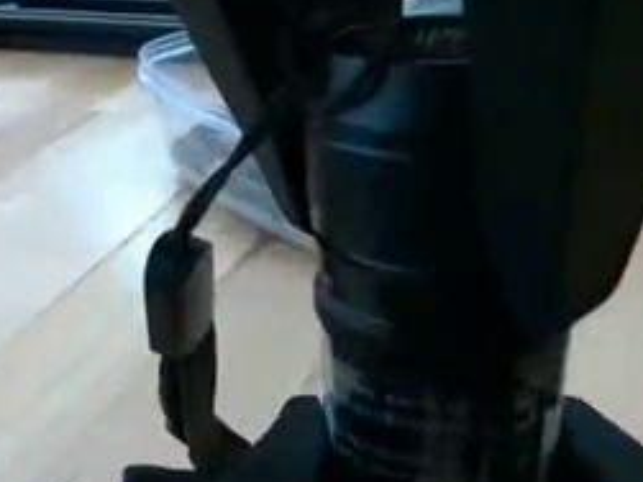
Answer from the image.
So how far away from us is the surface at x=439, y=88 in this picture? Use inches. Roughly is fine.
3 inches
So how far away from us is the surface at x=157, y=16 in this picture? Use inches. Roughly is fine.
20 inches
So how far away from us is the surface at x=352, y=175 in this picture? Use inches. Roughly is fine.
3 inches
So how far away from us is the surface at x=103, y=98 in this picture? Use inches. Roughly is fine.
18 inches
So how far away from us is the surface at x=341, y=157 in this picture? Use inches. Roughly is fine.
3 inches
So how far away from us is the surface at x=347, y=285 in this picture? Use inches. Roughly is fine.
3 inches
